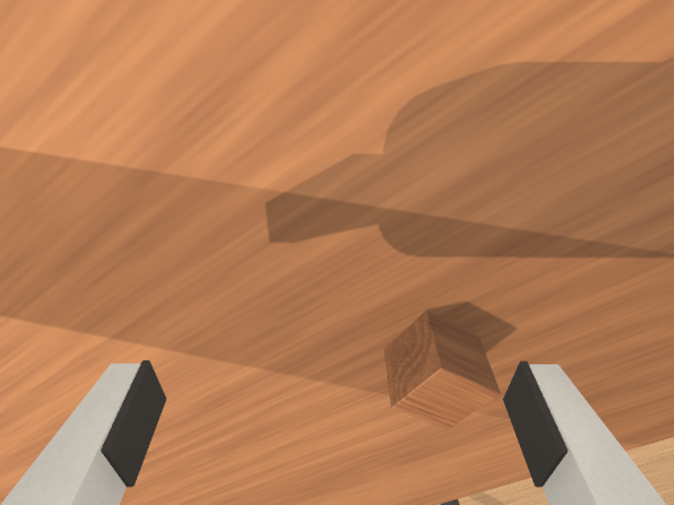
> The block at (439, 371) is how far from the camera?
around 15.0 cm
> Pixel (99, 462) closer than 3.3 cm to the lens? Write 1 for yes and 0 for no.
0
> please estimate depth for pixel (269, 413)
around 22.1 cm
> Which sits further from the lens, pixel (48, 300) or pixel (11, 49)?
pixel (48, 300)
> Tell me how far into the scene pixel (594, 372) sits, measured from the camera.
around 20.0 cm
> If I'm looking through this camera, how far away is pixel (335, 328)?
around 18.0 cm
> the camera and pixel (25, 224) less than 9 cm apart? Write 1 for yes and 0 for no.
0
